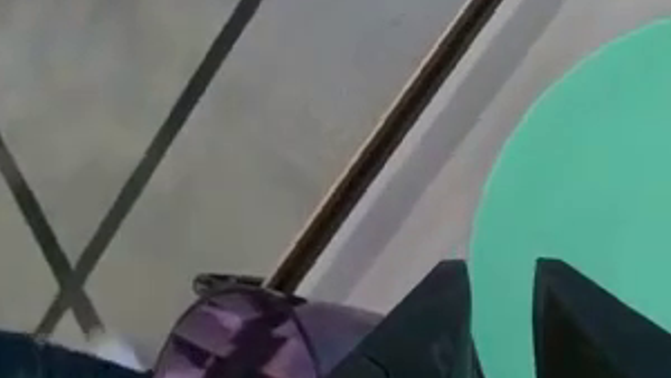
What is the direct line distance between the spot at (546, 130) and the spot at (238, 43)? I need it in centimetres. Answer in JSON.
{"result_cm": 166.7}
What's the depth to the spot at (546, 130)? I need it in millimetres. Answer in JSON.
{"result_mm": 366}
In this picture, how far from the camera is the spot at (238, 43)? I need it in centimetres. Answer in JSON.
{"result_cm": 195.5}
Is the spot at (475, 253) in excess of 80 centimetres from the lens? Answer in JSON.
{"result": false}
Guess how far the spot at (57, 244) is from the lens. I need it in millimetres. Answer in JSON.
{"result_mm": 2371}
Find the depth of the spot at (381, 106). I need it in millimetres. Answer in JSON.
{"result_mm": 1602}
